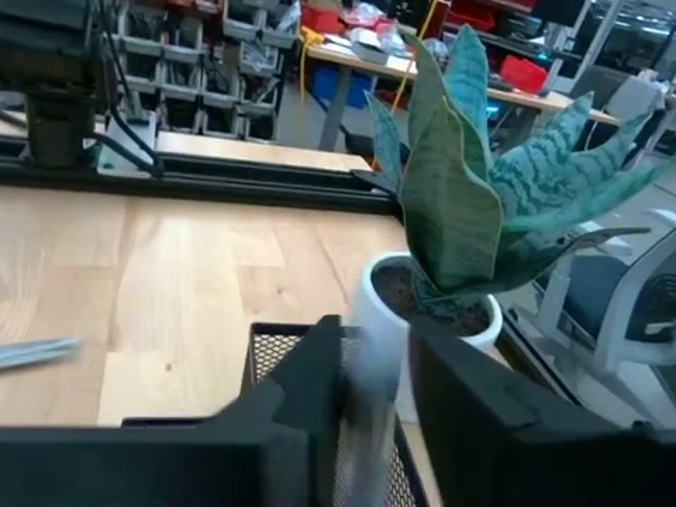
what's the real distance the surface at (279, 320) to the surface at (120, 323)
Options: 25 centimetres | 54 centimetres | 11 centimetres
11 centimetres
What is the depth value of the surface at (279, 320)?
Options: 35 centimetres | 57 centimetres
35 centimetres
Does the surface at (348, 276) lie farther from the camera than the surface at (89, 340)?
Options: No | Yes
Yes
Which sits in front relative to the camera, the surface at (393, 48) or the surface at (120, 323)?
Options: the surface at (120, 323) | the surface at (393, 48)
the surface at (120, 323)
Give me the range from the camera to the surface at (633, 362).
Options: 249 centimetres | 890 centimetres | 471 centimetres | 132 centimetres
132 centimetres
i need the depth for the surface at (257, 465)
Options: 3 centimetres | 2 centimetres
3 centimetres
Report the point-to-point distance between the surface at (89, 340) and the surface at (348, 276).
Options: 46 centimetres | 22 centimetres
22 centimetres
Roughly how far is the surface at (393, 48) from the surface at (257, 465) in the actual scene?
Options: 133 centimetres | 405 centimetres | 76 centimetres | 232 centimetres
232 centimetres
